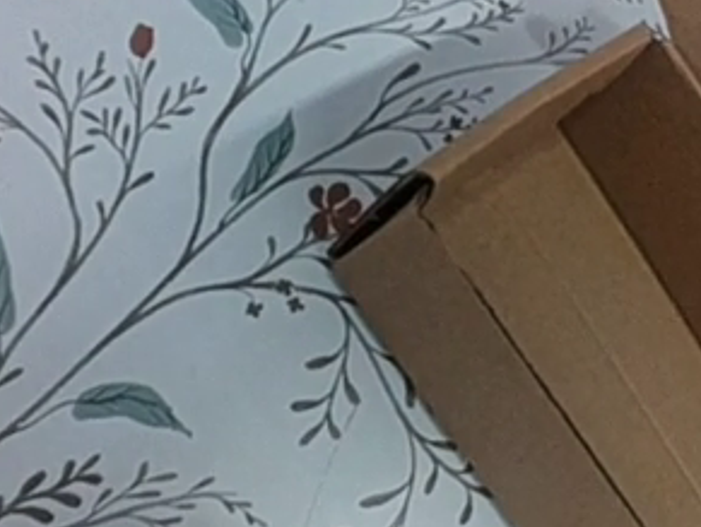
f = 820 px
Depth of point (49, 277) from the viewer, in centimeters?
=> 18.2 cm
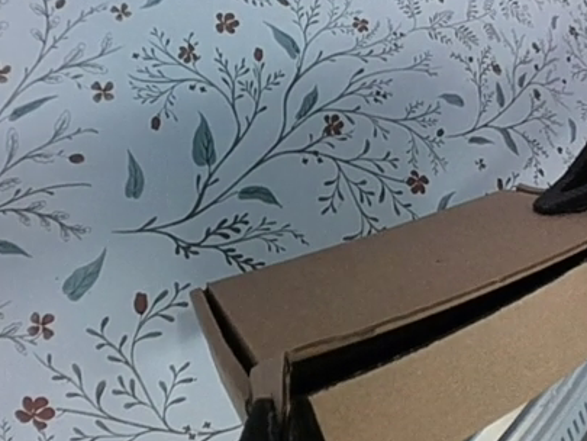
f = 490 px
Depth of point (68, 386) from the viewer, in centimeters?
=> 22.9 cm
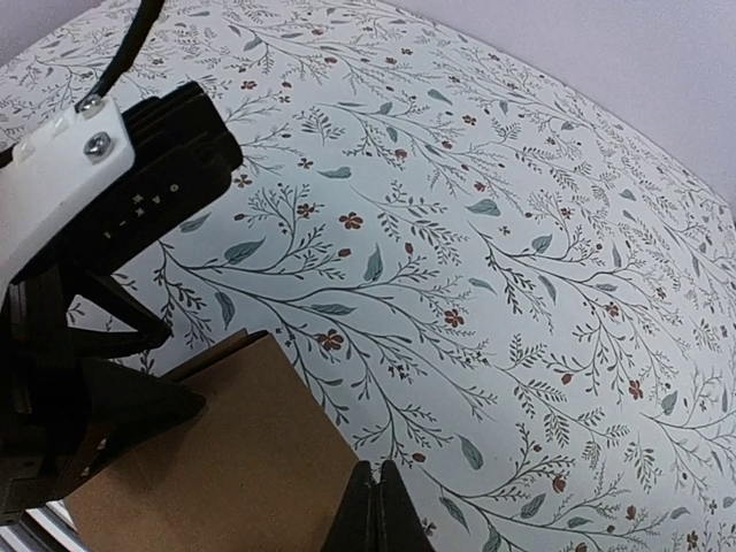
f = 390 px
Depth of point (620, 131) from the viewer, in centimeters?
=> 48.0 cm
